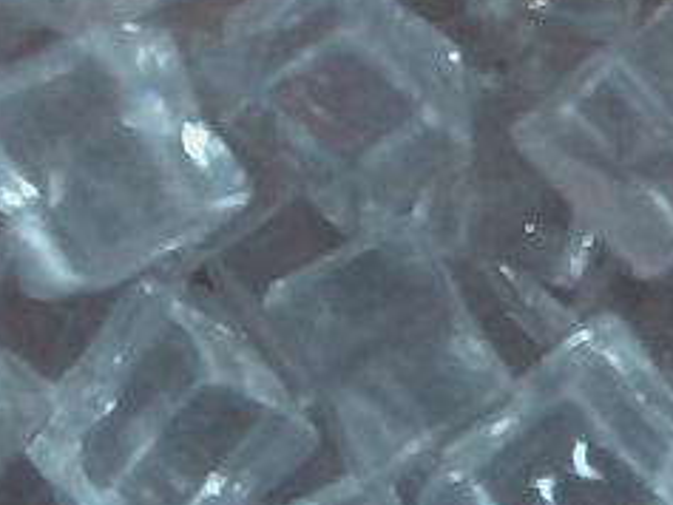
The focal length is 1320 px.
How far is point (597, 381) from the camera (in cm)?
14.5
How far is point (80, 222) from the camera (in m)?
0.15
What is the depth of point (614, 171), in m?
0.14
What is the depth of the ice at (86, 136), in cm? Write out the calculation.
Real size ≈ 2.6 cm
Opposite edges: (42, 54), (154, 260)
Size in pixels = √((154 - 42)² + (260 - 54)²) = 234 px
Depth = focal length · real size / size in pixels = 1320 · 2.6 / 234 = 14.7 cm
